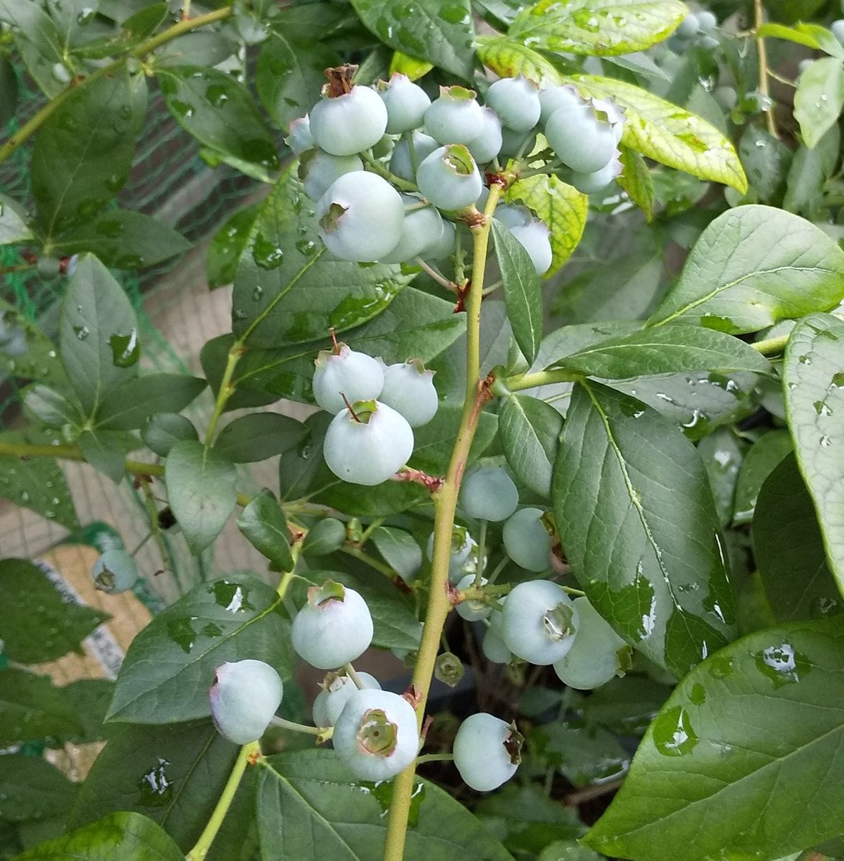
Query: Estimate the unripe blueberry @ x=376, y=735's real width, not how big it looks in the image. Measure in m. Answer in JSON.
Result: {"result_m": 0.013}
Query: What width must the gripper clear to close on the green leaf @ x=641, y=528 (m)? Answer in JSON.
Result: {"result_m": 0.026}
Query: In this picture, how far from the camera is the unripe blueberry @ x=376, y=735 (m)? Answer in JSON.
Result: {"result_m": 0.178}
